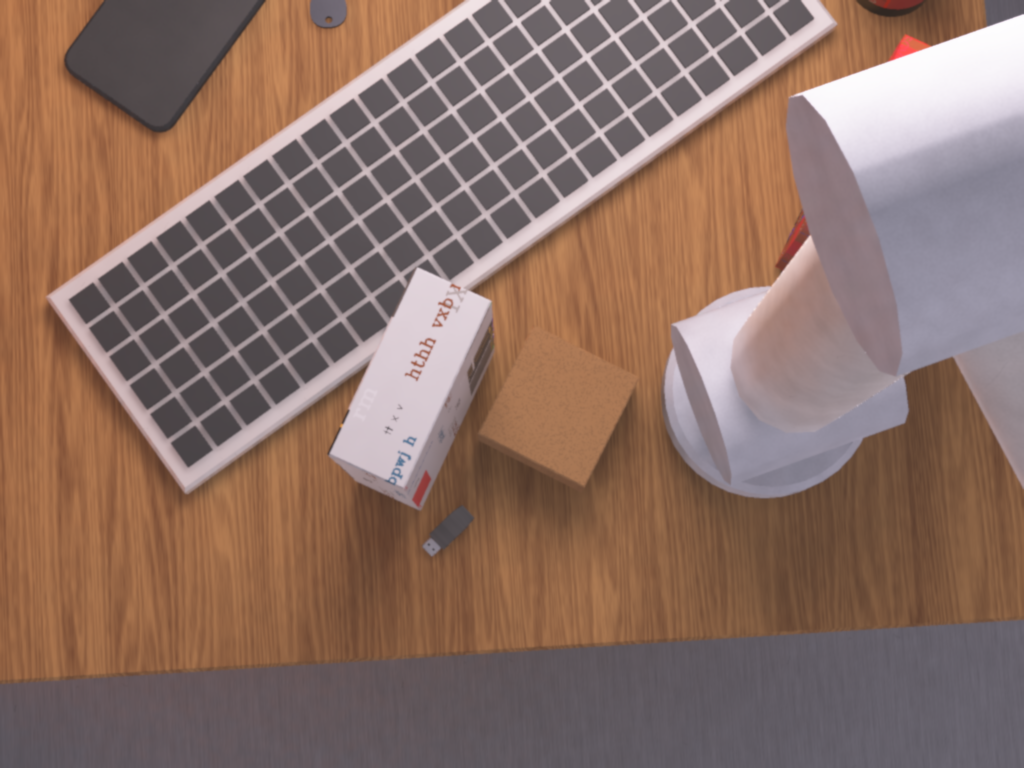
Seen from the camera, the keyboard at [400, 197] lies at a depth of 44.2 inches.
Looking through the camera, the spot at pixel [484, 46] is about 44.7 inches away.
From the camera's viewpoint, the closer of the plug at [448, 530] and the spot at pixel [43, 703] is the plug at [448, 530].
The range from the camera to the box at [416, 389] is 37.4 inches.
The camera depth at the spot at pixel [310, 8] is 45.3 inches.
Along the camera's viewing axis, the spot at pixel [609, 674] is 79.1 inches out.
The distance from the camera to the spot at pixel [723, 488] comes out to 43.9 inches.
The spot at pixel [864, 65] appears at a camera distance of 45.3 inches.
